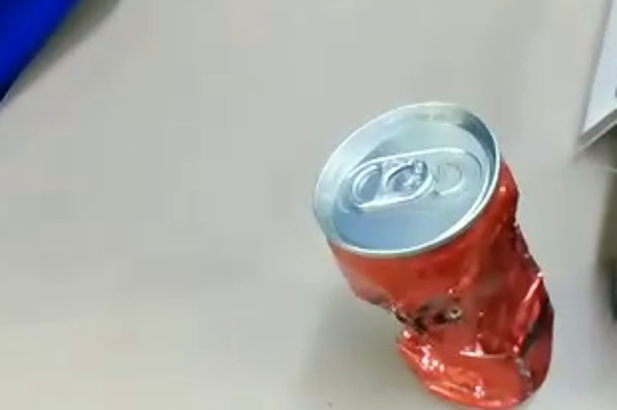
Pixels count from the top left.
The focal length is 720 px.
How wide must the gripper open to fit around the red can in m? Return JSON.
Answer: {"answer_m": 0.046}
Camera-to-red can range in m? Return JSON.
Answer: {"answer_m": 0.177}
